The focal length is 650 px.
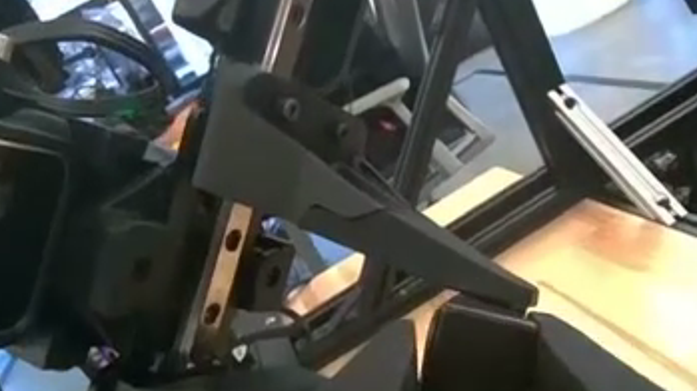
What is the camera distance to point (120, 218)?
0.520 feet

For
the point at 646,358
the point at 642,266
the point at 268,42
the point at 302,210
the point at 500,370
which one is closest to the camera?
the point at 500,370

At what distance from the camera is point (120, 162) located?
0.529ft

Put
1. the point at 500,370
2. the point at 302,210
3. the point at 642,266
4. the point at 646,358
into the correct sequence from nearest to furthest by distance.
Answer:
the point at 500,370
the point at 302,210
the point at 646,358
the point at 642,266

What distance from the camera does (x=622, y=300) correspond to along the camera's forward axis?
429 mm

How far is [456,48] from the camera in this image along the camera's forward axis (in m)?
0.523

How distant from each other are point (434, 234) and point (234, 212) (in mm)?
56

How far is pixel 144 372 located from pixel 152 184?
1.84 inches

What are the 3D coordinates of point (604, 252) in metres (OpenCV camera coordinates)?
(0.202, 0.045, 0.493)

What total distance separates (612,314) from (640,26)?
352.3cm

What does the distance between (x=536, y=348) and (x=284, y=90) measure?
92 millimetres

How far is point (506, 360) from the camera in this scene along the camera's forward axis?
0.308ft

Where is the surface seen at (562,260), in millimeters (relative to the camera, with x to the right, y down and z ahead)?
(175, 53, 512)

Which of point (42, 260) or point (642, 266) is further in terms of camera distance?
point (642, 266)

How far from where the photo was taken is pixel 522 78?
545mm

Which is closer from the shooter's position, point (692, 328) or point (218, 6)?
point (218, 6)

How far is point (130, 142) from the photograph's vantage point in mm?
164

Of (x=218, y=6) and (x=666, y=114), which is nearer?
(x=218, y=6)

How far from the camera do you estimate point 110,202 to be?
0.519 feet

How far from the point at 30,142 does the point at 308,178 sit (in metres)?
0.059

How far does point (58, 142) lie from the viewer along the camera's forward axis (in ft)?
0.504

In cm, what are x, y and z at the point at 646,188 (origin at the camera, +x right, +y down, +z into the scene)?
(23.9, -0.6, 49.7)

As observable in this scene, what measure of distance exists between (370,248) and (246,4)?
6.8cm
